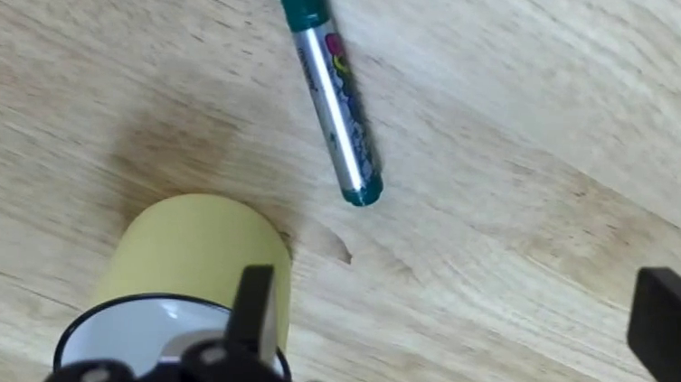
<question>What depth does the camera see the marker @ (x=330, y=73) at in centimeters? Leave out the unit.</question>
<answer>27.1</answer>
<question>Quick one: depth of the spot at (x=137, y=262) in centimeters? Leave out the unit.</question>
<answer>26.5</answer>
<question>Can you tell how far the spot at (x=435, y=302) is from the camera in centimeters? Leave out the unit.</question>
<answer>35.6</answer>
